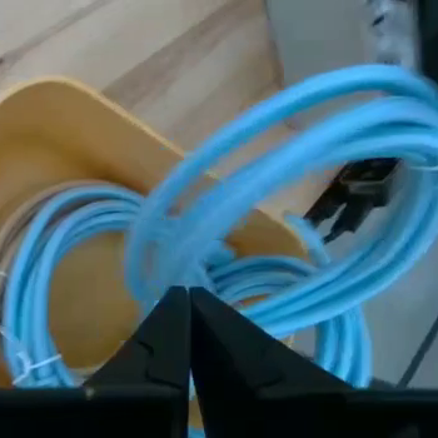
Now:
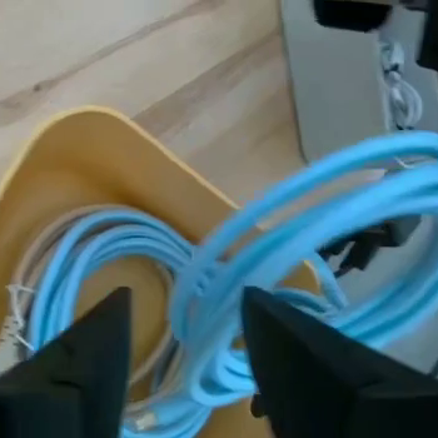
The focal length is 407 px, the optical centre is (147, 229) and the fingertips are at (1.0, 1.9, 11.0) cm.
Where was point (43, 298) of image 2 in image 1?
[16, 281]
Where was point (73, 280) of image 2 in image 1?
[46, 261]
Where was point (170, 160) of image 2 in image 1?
[138, 129]
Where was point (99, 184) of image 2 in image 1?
[73, 160]
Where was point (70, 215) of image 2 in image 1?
[43, 194]
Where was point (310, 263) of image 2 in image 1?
[295, 230]
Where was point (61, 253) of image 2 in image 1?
[33, 234]
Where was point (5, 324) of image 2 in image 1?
out of view
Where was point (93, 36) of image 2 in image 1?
[57, 2]
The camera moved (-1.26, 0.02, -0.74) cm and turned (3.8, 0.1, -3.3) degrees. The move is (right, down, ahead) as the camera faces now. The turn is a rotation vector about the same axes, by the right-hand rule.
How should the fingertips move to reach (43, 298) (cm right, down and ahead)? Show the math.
Same point in image 1: (16, 281)
Lens distortion: small
With the camera's turn undone = (16, 281) rotated by (-3.8, -0.1, 3.3) degrees = (10, 301)
Parallax in x = 10 - 43 = -33 px
Pixels from centre = 10 - 147 = -137 px
Depth = (focal length * move right - pixels from centre * move ahead) / parallax = (407 * (-1.26) - (-137) * (-0.74)) / (-33) = (-512.82 - 101.38) / (-33) = -614.2 / (-33) = 18.6 cm
Right of the camera = (x - centre x) * depth / focal length = (43 - 147) * 18.6 / 407 = -4.8 cm
Down from the camera = (y - centre y) * depth / focal length = (298 - 229) * 18.6 / 407 = 3.2 cm
From the fingertips = (right, down, depth) - fingertips = (-4.8, 3.2, 18.6) - (1.0, 1.9, 11.0) = (-5.8, 1.3, 7.6) cm
Would the fingertips close on that exact spot? no
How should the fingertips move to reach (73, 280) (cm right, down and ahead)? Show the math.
Same point in image 1: (46, 261)
Lens distortion: small
With the camera's turn undone = (46, 261) rotated by (-3.8, -0.1, 3.3) degrees = (42, 282)
Parallax in x = 42 - 73 = -31 px
Pixels from centre = 42 - 147 = -105 px
Depth = (focal length * move right - pixels from centre * move ahead) / parallax = (407 * (-1.26) - (-105) * (-0.74)) / (-31) = (-512.82 - 77.7) / (-31) = -590.52 / (-31) = 19.0 cm
Right of the camera = (x - centre x) * depth / focal length = (73 - 147) * 19.0 / 407 = -3.5 cm
Down from the camera = (y - centre y) * depth / focal length = (280 - 229) * 19.0 / 407 = 2.4 cm
From the fingertips = (right, down, depth) - fingertips = (-3.5, 2.4, 19.0) - (1.0, 1.9, 11.0) = (-4.5, 0.5, 8.0) cm
Would the fingertips close on that exact spot? no
